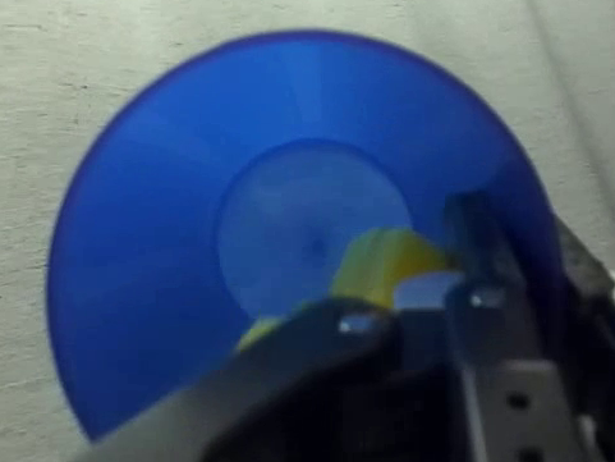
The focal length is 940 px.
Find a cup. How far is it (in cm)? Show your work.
Pixel: (182, 186)
Edges: (46, 278), (508, 130)
Span in pixels = sqrt((508 - 46)^2 + (278 - 130)^2) = 485 px
Actual span: about 8.4 cm
Depth = focal length * actual span / span in pixels = 940 * 8.4 / 485 = 16.3 cm
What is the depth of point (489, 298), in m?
0.125
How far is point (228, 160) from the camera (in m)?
0.172
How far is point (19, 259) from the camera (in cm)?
114.3
